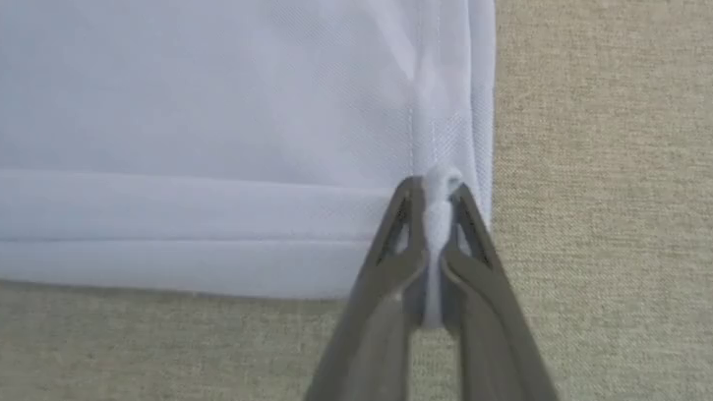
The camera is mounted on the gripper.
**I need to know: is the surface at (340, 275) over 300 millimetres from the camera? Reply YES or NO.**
NO.

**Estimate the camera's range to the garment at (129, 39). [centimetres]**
18.0 centimetres, roughly.

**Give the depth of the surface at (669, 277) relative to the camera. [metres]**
It's about 0.135 metres away.

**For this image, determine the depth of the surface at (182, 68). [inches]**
Looks like 6.9 inches.

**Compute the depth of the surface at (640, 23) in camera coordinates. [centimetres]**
That's 16.3 centimetres.

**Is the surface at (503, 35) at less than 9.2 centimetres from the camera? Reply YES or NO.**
NO.

